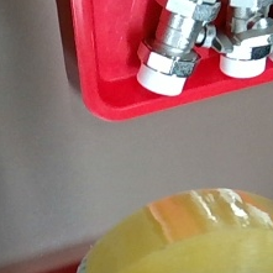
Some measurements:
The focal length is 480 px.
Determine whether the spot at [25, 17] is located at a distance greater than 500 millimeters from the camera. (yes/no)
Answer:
no
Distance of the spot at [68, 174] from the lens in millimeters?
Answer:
480
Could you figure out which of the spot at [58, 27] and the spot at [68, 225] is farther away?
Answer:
spot at [68, 225]
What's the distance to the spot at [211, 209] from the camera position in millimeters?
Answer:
153
